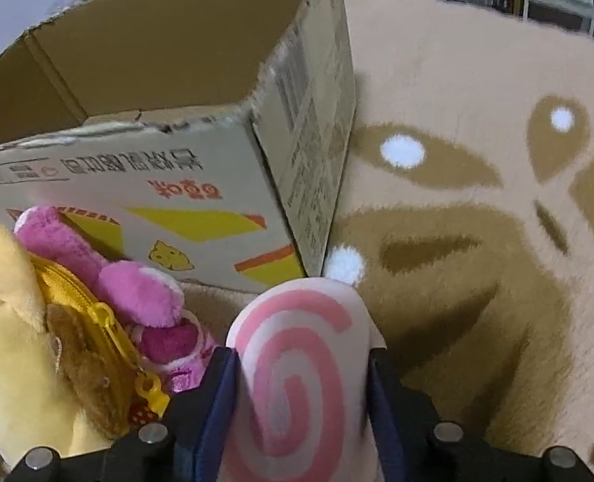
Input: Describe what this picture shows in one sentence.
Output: A dark gripper holds a soft-looking item with a spiral pattern, next to an open cardboard box and some plush toys on a patterned fuzzy blanket.
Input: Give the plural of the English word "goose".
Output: Geese
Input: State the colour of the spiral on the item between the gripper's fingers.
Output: The spiral is pink.
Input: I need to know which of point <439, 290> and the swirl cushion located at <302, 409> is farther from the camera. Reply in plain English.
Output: Between point <439, 290> and the swirl cushion located at <302, 409>, the greater distance from the camera belongs to point <439, 290>.
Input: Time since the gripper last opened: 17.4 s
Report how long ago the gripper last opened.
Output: The gripper last opened 17.4 s ago.
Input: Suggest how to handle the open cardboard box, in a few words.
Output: Grip a side wall gently.
